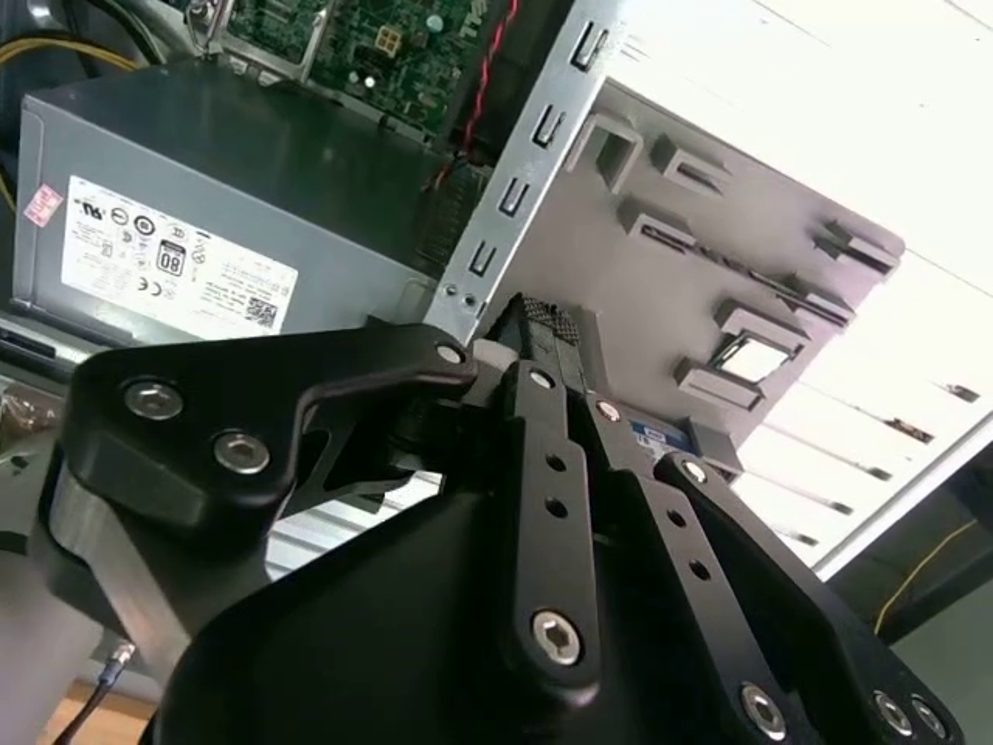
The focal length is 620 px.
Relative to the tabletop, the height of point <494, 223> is 16.2 cm.
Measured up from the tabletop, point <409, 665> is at 30.4 cm.
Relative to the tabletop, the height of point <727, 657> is 29.9 cm.
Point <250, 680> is 31.0 cm above the tabletop.
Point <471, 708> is 30.7 cm above the tabletop.
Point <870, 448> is 0.0 cm above the tabletop.
